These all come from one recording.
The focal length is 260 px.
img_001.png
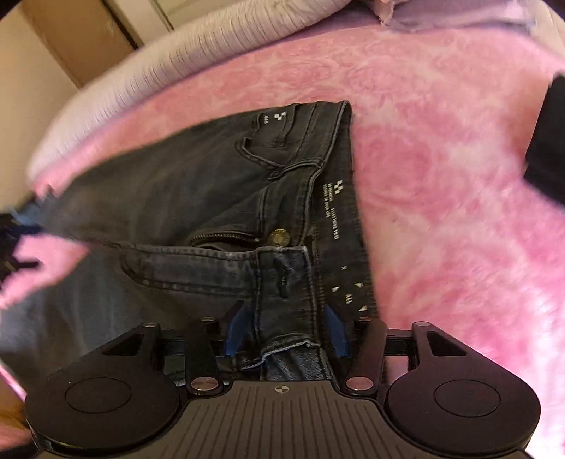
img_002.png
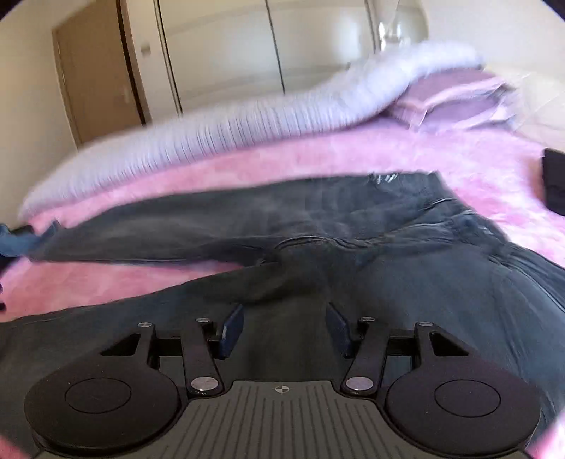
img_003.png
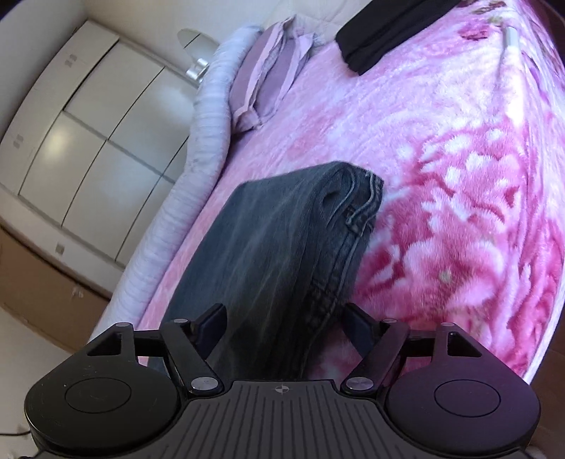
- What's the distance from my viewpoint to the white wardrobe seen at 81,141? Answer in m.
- 1.643 meters.
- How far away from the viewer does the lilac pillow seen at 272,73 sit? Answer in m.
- 0.782 meters.
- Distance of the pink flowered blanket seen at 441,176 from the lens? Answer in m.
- 0.159 meters.
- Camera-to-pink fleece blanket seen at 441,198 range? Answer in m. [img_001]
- 0.201 meters.
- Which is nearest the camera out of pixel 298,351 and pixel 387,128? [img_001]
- Pixel 298,351.
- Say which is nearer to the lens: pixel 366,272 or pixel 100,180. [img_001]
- Pixel 366,272.
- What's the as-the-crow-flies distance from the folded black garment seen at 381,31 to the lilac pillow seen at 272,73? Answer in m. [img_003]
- 0.571 meters.
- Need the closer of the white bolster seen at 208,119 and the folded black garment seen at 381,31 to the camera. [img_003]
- The folded black garment.
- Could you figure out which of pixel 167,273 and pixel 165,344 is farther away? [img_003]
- Pixel 167,273.
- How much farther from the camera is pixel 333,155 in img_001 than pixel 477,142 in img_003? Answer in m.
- 0.109 meters.
